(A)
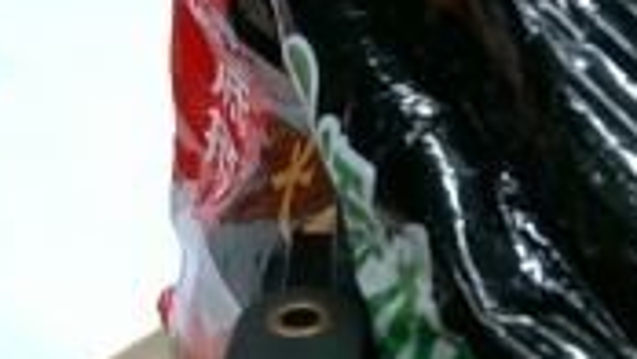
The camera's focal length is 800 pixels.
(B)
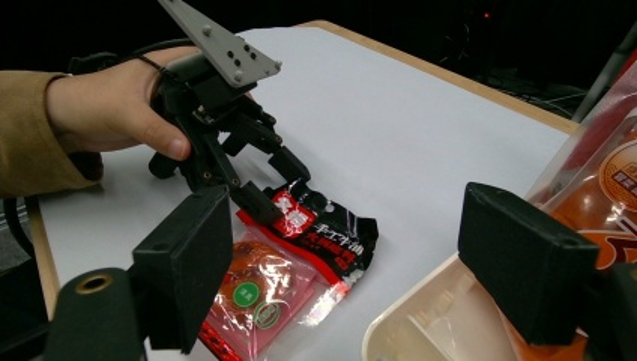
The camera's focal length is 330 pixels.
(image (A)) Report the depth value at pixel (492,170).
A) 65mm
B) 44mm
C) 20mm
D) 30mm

A

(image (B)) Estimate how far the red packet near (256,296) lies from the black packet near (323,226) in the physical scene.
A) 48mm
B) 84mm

B

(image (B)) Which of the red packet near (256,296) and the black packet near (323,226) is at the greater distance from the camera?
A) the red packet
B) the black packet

B

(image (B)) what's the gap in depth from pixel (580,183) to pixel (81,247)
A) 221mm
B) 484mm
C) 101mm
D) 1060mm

C

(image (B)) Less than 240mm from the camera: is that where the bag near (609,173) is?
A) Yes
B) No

A

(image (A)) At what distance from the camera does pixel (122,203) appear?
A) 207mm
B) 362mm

B

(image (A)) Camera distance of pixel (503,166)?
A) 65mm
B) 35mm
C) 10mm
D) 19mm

A

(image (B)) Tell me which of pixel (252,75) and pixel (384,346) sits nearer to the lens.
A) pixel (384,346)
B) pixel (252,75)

A

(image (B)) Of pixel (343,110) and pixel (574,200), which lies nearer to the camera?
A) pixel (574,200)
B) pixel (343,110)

A

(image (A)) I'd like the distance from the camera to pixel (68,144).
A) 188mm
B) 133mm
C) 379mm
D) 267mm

C

